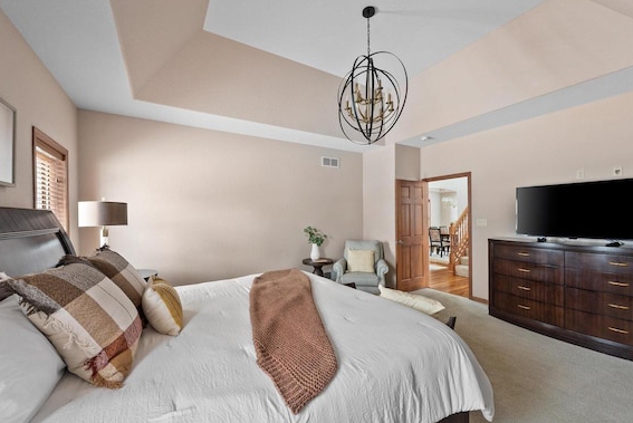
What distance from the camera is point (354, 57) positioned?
345 cm

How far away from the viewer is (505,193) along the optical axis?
3.85 metres

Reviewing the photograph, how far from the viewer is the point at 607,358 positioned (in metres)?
2.51

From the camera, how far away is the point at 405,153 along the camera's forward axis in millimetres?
4834

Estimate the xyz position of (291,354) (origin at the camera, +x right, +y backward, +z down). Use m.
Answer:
(-0.11, -1.20, 0.64)

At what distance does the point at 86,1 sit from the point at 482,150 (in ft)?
15.1

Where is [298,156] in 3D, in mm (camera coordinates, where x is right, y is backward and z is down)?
(-293, -4540, -902)

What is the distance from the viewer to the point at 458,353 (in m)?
1.40

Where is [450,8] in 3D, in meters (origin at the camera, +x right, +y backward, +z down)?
(1.30, -2.68, -1.97)

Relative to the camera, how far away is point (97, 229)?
127 inches

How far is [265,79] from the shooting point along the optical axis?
11.7 feet

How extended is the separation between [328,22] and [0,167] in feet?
9.41

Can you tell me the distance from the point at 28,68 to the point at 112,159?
4.81ft

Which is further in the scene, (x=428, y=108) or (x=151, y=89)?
(x=428, y=108)

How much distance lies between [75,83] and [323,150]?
3.27 m

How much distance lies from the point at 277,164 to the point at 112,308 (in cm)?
339

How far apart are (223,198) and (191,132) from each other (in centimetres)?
97

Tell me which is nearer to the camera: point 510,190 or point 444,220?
point 510,190

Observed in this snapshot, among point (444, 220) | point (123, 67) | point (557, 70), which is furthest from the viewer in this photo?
point (444, 220)

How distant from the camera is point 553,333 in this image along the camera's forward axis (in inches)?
116

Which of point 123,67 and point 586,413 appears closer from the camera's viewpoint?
point 586,413

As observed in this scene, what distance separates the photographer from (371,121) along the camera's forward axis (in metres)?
2.48

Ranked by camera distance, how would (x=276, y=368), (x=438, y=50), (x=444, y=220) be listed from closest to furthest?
(x=276, y=368) → (x=438, y=50) → (x=444, y=220)
